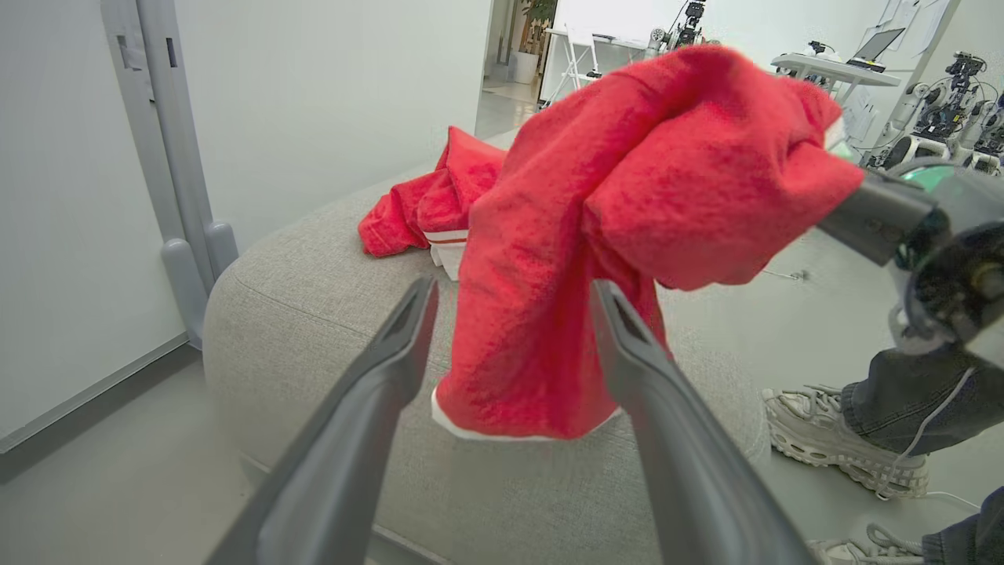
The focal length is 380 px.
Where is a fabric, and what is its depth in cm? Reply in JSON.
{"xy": [427, 202], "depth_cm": 30.9}
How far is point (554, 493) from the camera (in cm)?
27.5
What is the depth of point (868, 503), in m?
0.615
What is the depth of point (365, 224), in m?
0.368
